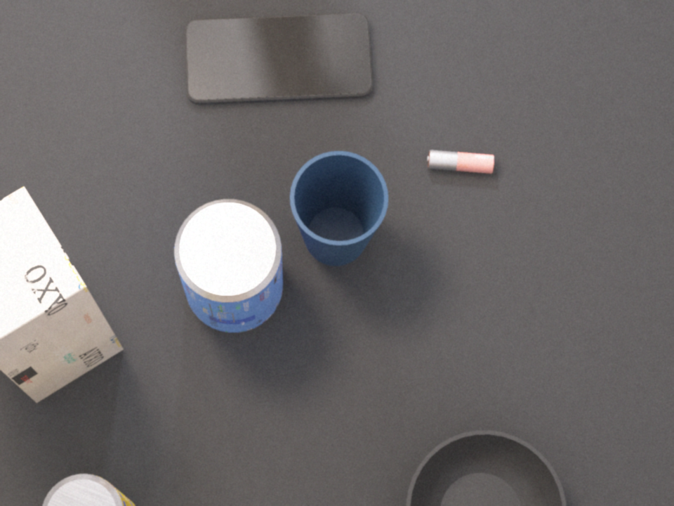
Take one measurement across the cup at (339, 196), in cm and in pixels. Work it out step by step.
Physical size ≈ 7.8 cm
Edges: (307, 246), (365, 158)
Size in the image = sqrt((365 - 307)^2 + (246 - 158)^2) = 105 px
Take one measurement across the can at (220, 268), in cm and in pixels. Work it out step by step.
Physical size ≈ 7.2 cm
Edges: (181, 281), (281, 249)
Size in the image = sqrt((281 - 181)^2 + (281 - 249)^2) = 105 px
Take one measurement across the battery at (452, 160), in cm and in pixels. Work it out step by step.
Physical size ≈ 5.1 cm
Edges: (427, 158), (492, 164)
Size in the image = sqrt((492 - 427)^2 + (164 - 158)^2) = 65 px
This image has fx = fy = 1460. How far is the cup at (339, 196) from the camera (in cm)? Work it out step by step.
Depth = focal length * physical size / size in the image = 1460 * 7.8 / 105 = 108.5 cm
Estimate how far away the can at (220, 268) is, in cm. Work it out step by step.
Depth = focal length * physical size / size in the image = 1460 * 7.2 / 105 = 100.1 cm
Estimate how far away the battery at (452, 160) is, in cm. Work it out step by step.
Depth = focal length * physical size / size in the image = 1460 * 5.1 / 65 = 114.6 cm
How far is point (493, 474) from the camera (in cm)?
107.7
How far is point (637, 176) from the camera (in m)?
1.14
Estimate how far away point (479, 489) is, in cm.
107.4
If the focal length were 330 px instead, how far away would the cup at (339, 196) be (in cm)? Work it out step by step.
Depth = focal length * physical size / size in the image = 330 * 7.8 / 105 = 24.5 cm
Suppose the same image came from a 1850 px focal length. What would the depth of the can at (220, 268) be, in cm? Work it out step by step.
Depth = focal length * physical size / size in the image = 1850 * 7.2 / 105 = 126.9 cm
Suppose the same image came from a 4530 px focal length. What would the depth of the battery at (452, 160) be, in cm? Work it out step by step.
Depth = focal length * physical size / size in the image = 4530 * 5.1 / 65 = 355.4 cm
